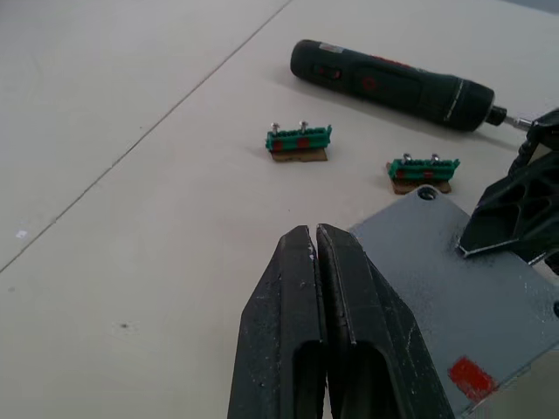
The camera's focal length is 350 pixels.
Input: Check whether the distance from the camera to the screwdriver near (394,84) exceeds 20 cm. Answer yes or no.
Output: Yes
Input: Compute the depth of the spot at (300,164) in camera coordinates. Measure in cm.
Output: Around 24.9 cm
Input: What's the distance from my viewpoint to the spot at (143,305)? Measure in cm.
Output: Around 17.1 cm
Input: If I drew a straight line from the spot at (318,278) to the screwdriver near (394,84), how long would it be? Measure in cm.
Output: Around 25.6 cm
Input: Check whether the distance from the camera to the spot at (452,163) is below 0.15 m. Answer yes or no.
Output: No
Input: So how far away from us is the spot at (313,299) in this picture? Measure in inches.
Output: Around 2.5 in
